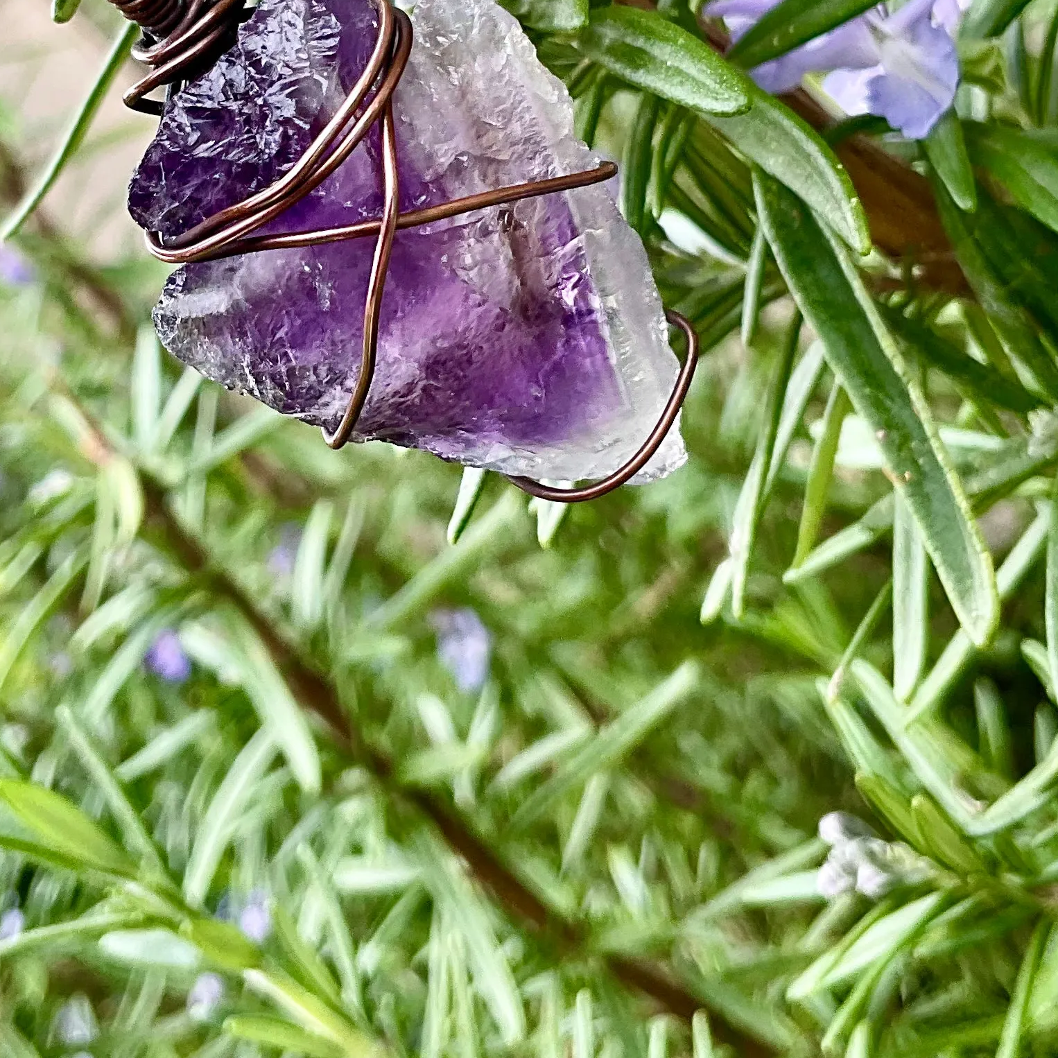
the amethyst crystal pendant length	2.6 cm.
the amethyst crystal pendant - width	1.9 cm.
